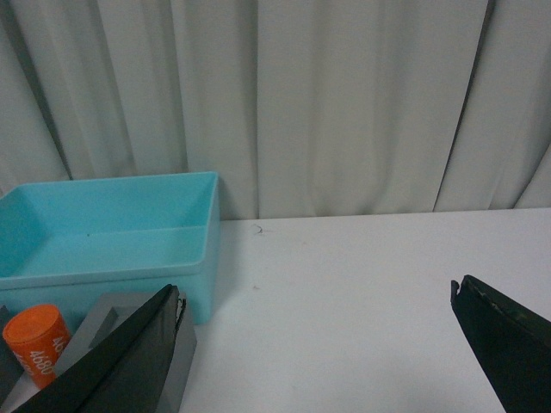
sideways offset of the cylinder at (35,343) from fingertips	left 23.0 cm
gripper approach distance the cylinder at (35,343)	13.3 cm
